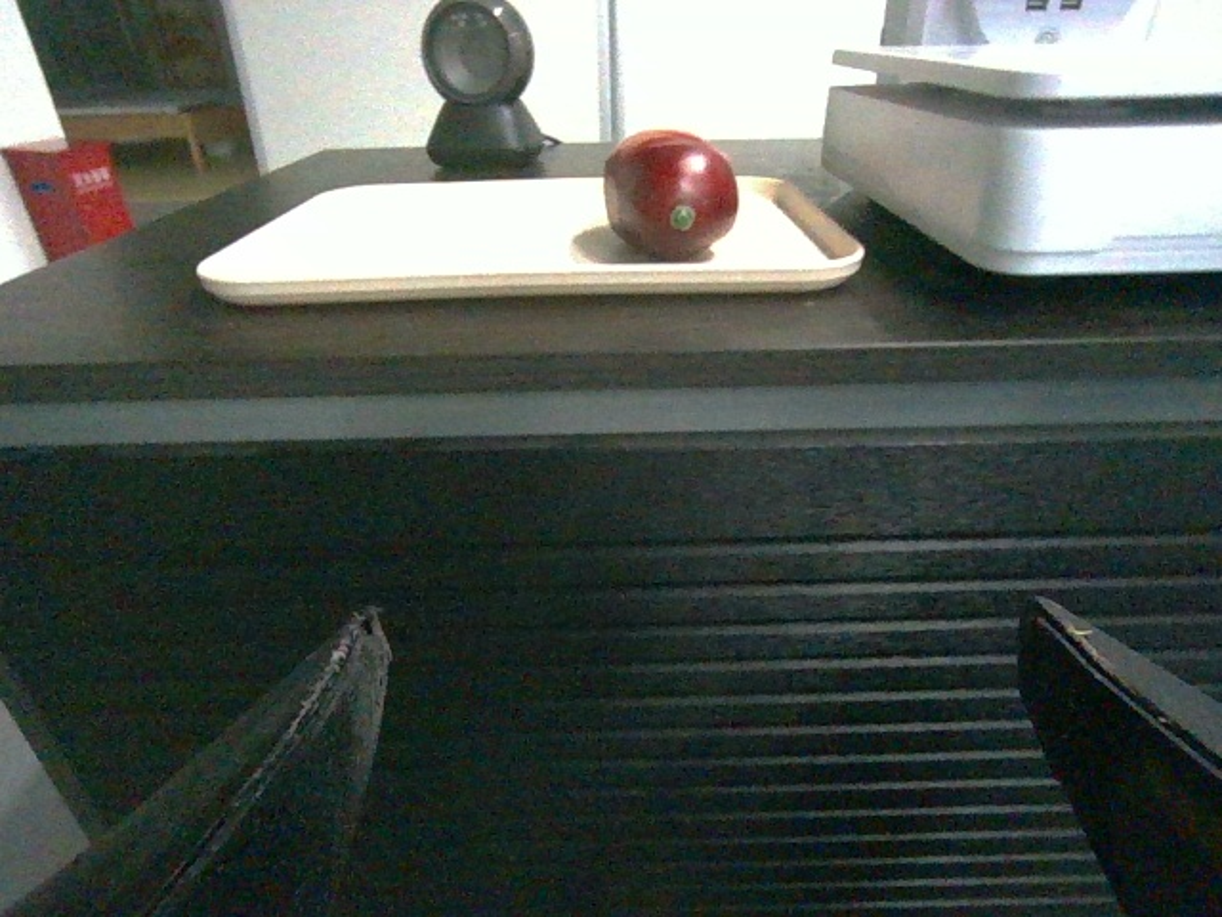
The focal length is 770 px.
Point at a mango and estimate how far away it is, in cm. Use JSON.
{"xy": [669, 191], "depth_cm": 34.6}
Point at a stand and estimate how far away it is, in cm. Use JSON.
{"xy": [482, 86], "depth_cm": 64.4}
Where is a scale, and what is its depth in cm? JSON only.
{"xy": [1032, 161], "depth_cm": 28.1}
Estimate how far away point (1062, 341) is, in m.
0.284
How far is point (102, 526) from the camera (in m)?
0.319
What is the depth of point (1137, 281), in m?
0.324
